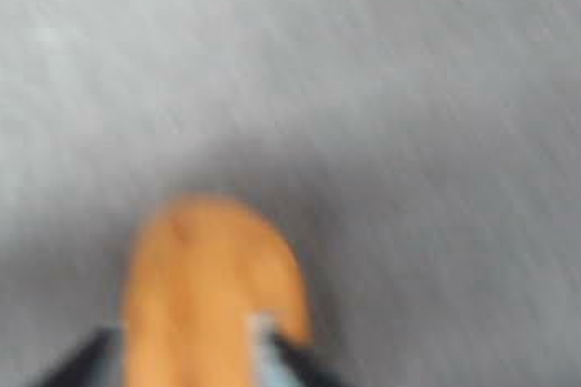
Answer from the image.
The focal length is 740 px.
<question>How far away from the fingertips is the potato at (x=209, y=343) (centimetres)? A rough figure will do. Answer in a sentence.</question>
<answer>The distance separating the potato at (x=209, y=343) from the fingertips is 9 centimetres.</answer>
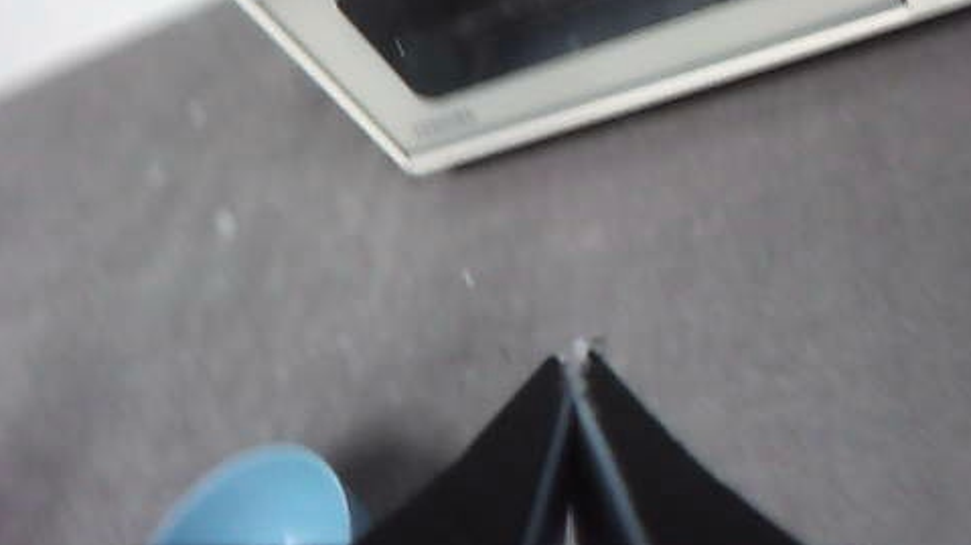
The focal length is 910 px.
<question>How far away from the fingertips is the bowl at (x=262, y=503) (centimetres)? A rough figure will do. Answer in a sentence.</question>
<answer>The distance separating the bowl at (x=262, y=503) from the fingertips is 35 centimetres.</answer>
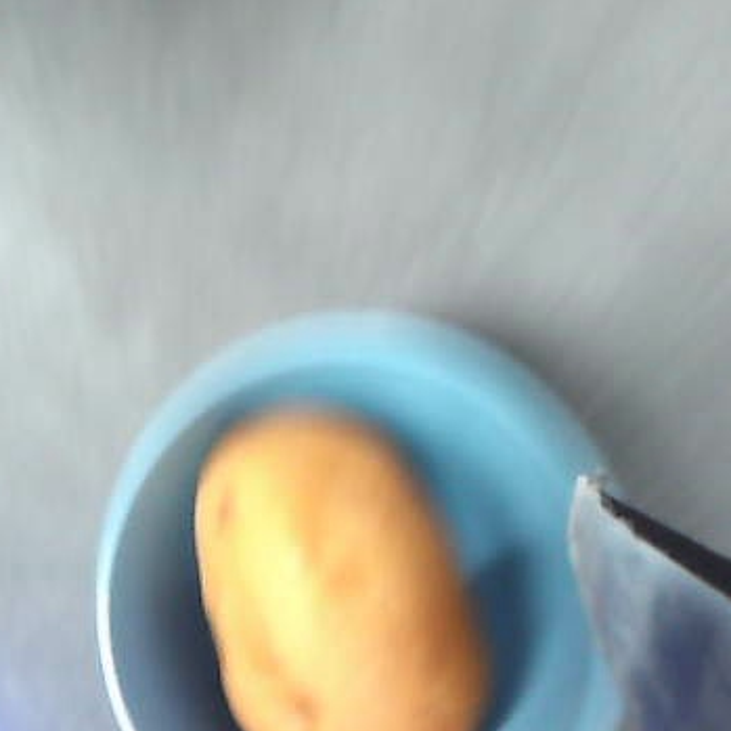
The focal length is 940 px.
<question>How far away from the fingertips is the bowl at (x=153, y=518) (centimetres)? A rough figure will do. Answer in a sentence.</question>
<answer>The distance separating the bowl at (x=153, y=518) from the fingertips is 11 centimetres.</answer>
